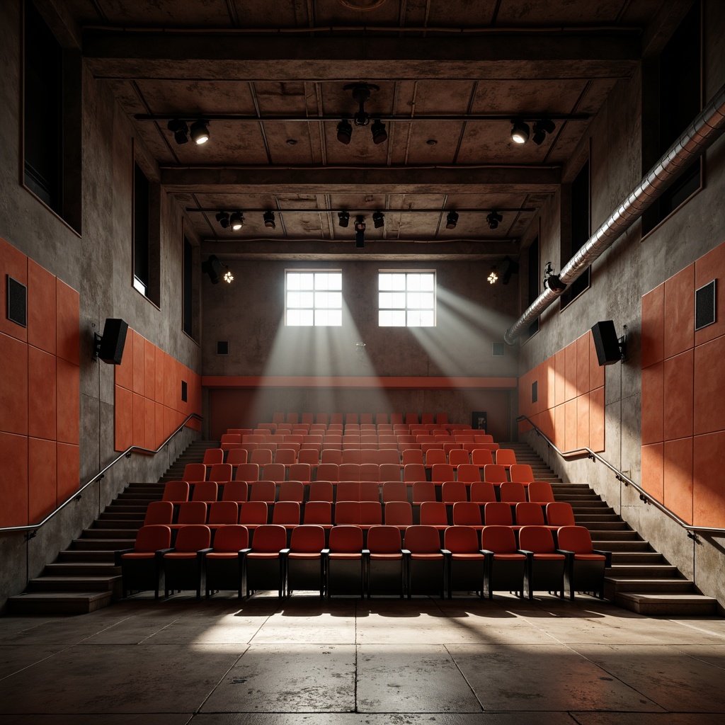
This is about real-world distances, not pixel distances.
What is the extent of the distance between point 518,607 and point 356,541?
175cm

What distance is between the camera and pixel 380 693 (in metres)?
3.72

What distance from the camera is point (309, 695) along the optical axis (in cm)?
367

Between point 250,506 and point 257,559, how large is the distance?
112cm

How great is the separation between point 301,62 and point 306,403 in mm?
8993

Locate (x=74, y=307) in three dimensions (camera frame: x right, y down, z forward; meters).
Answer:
(-3.47, -0.66, 7.99)

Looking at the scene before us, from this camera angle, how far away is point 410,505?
25.5 ft

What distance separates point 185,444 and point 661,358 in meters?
9.44

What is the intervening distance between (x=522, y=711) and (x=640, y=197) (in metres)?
5.93

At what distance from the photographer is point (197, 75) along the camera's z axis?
27.8 ft

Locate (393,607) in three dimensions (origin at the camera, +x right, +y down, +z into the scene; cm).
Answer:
(30, 236, 636)

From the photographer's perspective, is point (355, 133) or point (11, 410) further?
point (355, 133)

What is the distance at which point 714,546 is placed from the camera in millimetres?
6348

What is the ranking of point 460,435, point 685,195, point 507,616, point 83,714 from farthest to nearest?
point 460,435 → point 685,195 → point 507,616 → point 83,714

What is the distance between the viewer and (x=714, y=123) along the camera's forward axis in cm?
590

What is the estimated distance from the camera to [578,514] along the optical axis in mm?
8844

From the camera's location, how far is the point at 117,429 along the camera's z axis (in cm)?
934

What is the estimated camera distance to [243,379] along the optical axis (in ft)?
50.8

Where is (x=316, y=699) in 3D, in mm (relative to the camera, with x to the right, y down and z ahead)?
(-252, 1831, 3594)

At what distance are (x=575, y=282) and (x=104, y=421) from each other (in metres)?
7.77

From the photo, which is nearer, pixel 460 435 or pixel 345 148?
pixel 345 148

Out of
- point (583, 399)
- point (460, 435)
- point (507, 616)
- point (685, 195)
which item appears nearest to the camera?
point (507, 616)

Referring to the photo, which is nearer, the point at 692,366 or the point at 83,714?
the point at 83,714
